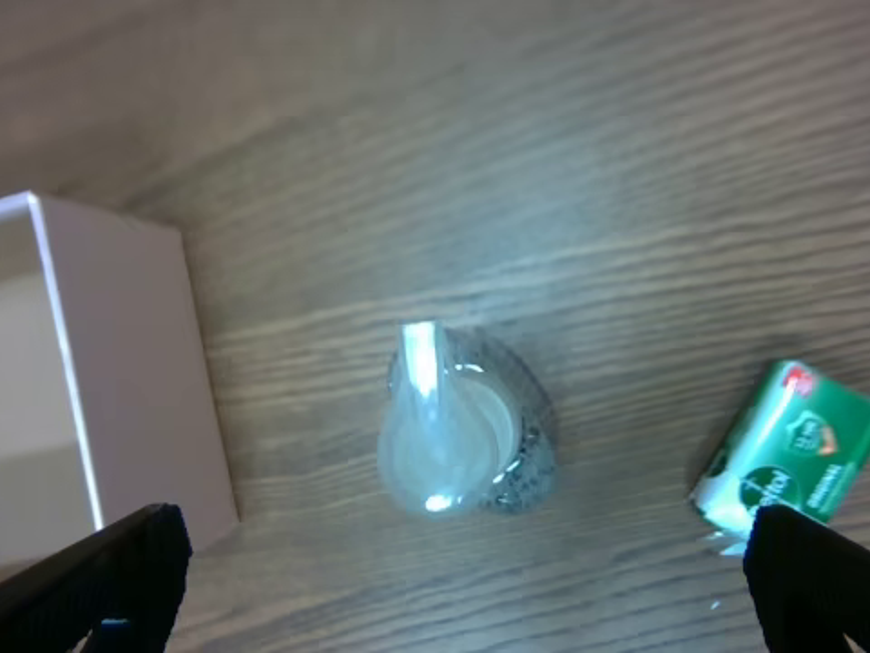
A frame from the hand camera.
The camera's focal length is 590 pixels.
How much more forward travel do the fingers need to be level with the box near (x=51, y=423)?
~24.0 centimetres
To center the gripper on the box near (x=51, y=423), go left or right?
Left
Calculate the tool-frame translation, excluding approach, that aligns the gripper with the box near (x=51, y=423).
26.3 centimetres to the left, 14.2 centimetres down
